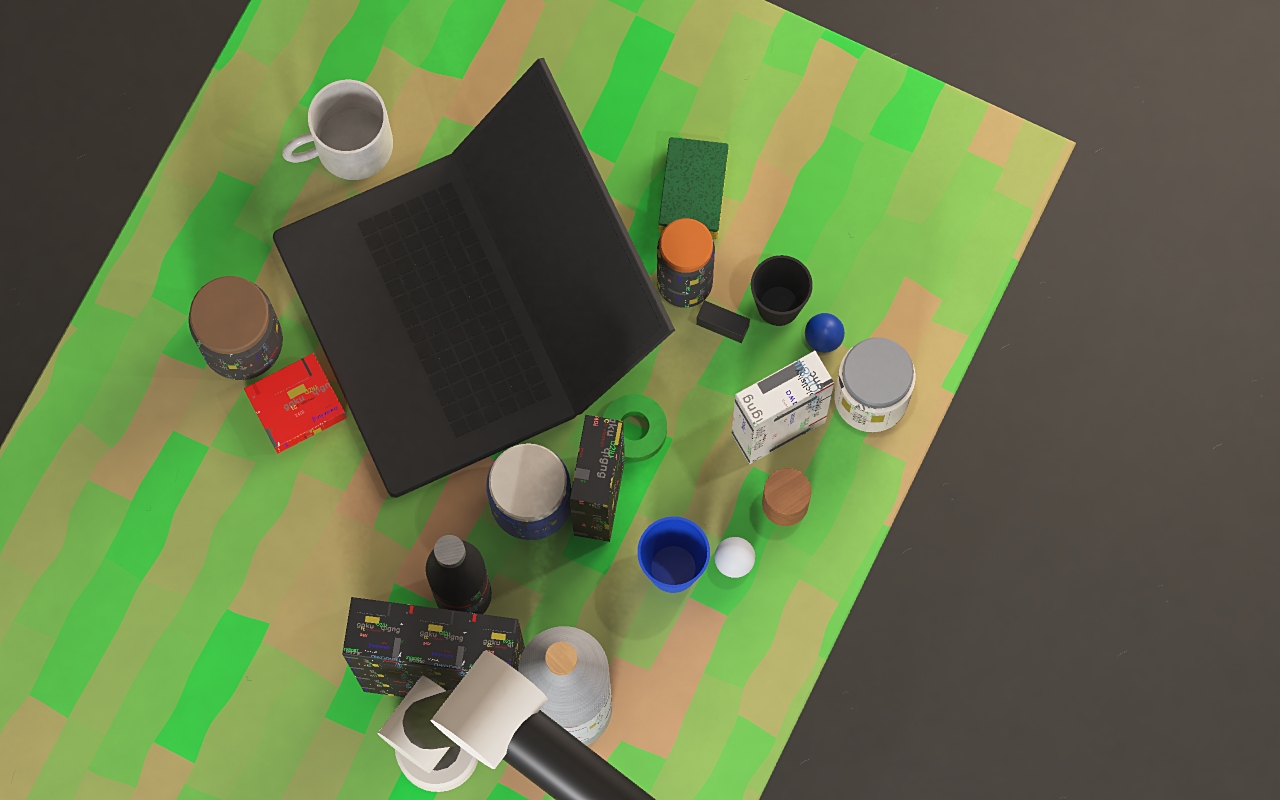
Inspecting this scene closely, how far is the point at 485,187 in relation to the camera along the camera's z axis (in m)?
3.355

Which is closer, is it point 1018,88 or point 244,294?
point 244,294

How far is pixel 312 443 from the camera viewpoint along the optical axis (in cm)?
332.1

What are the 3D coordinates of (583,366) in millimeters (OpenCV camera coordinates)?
(-60, -35, 3287)

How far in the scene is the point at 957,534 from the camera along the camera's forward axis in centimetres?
407.2

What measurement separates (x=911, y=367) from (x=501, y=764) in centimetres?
59.2

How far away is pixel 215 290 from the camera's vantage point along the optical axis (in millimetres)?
3249

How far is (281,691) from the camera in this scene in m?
3.255

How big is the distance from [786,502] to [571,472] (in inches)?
9.37

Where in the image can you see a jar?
[685, 263]

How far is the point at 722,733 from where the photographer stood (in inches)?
127.64

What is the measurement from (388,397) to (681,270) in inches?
13.81

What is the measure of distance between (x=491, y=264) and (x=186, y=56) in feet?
3.434

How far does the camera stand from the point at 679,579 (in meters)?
3.279

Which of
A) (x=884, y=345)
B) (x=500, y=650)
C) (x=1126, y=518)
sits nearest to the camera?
(x=500, y=650)

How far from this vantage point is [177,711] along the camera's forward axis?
3250 millimetres

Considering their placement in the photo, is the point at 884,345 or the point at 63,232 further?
the point at 63,232

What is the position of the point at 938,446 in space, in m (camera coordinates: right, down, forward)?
(0.393, 0.061, 4.101)
